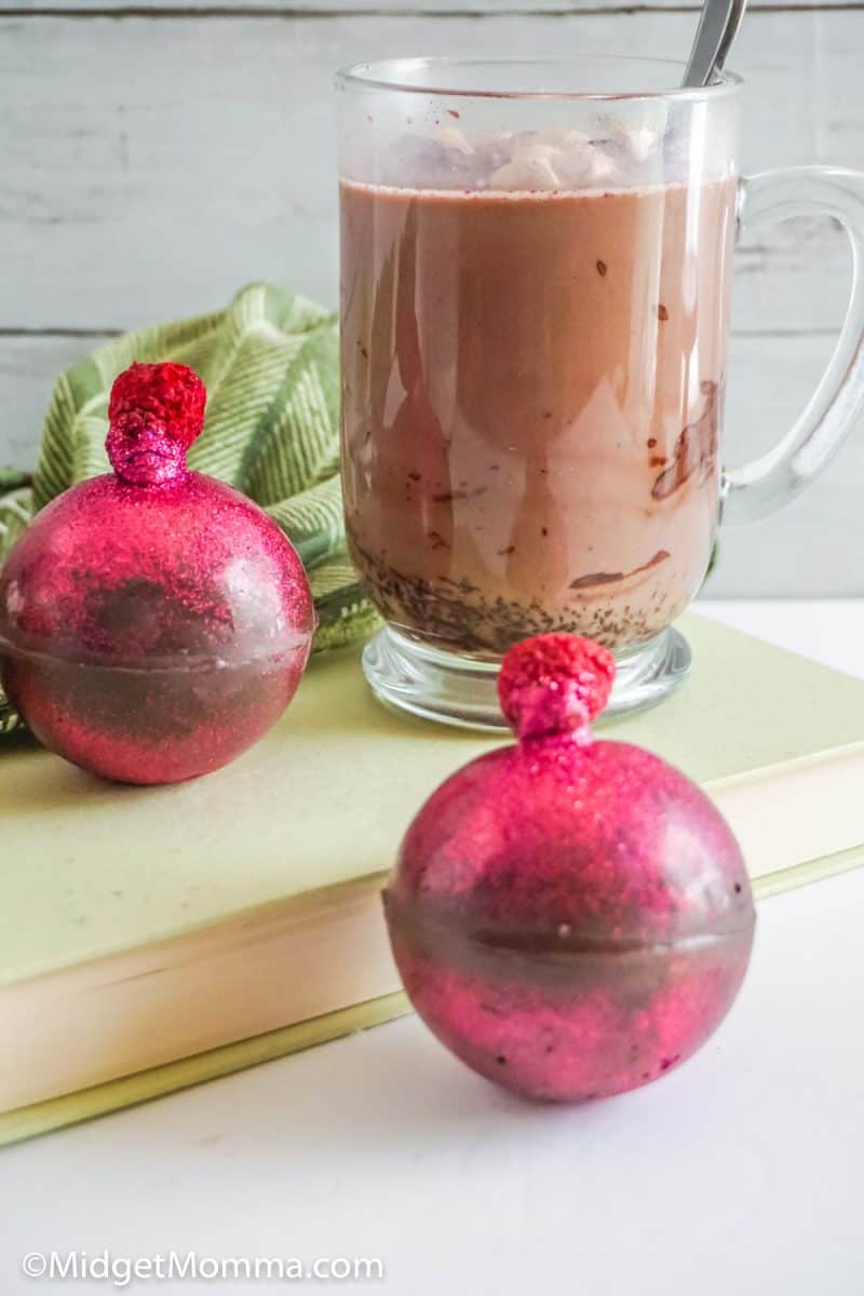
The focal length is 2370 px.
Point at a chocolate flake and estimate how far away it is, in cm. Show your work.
Pixel: (693, 447)
Edge pixels: (667, 498), (719, 383)
Size in pixels = sqrt((719 - 667)^2 + (498 - 383)^2) = 126 px
Physical size: about 2.4 cm
Distance from the camera = focal length * physical size / size in pixels = 2370 * 2.4 / 126 = 45.1 cm
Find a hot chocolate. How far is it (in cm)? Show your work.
Pixel: (535, 396)
Edge pixels: (504, 649), (554, 144)
Size in pixels = sqrt((554 - 504)^2 + (649 - 144)^2) = 507 px
Physical size: about 9.5 cm
Distance from the camera = focal length * physical size / size in pixels = 2370 * 9.5 / 507 = 44.4 cm
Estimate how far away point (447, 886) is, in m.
0.355
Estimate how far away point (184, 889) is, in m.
0.396
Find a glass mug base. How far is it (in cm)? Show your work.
Pixel: (476, 678)
Edge pixels: (368, 680), (687, 675)
Size in pixels = sqrt((687 - 368)^2 + (680 - 675)^2) = 319 px
Physical size: about 6.4 cm
Distance from the camera = focal length * physical size / size in pixels = 2370 * 6.4 / 319 = 47.5 cm
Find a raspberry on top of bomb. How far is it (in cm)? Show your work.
Pixel: (154, 421)
Edge pixels: (136, 485), (170, 364)
Size in pixels = sqrt((170 - 136)^2 + (485 - 364)^2) = 126 px
Physical size: about 2.2 cm
Distance from the camera = focal length * physical size / size in pixels = 2370 * 2.2 / 126 = 41.4 cm
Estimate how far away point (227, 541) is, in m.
0.415
